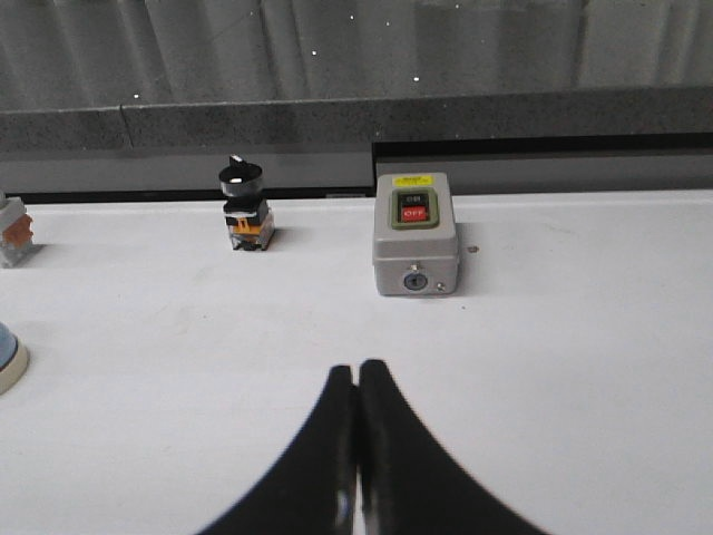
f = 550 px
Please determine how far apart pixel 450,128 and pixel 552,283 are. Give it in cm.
Roughly 16.0 cm.
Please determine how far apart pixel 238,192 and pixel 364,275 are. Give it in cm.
Roughly 11.8 cm.
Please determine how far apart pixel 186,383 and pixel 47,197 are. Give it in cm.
Roughly 33.8 cm.
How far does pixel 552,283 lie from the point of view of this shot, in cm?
Roughly 39.5 cm.
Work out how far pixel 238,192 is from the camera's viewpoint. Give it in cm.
Roughly 42.9 cm.
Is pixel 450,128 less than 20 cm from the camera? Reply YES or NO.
NO.
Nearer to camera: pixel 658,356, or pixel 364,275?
Pixel 658,356.
